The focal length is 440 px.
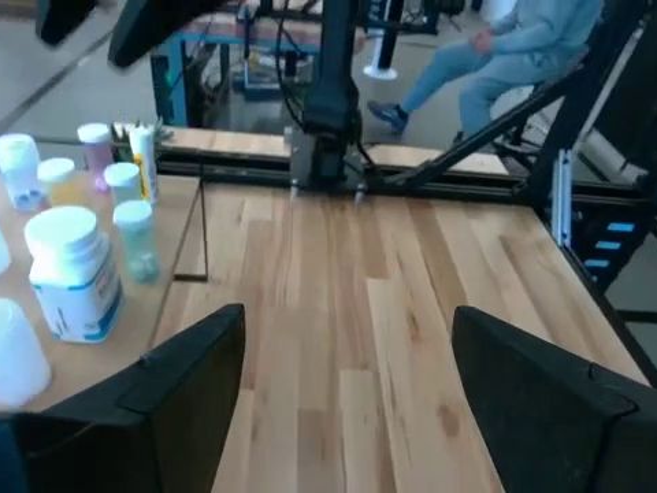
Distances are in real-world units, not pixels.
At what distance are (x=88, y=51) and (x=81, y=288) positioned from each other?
401.5 cm

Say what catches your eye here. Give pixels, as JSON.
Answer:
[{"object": "seated person", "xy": [520, 39]}]

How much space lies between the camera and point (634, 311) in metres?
1.849

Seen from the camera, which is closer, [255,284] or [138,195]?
[138,195]

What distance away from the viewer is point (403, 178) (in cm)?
75.0

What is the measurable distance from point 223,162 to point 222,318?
0.697 metres

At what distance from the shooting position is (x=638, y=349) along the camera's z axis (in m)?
0.548

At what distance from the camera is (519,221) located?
2.443 ft

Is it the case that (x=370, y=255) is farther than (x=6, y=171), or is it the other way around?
(x=370, y=255)

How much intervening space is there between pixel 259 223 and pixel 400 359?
293 mm

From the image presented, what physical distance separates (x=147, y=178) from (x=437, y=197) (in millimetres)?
508

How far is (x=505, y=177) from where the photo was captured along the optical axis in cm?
80.4

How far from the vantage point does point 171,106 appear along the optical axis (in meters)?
2.116

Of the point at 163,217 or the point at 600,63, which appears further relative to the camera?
the point at 600,63

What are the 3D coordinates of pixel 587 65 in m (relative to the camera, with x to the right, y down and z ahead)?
(0.362, -0.253, 0.624)

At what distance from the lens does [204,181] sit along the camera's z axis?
72.7 cm

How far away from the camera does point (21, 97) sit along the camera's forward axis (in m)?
2.724

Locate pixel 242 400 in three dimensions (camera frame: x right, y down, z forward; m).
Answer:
(-0.085, 0.153, 0.438)
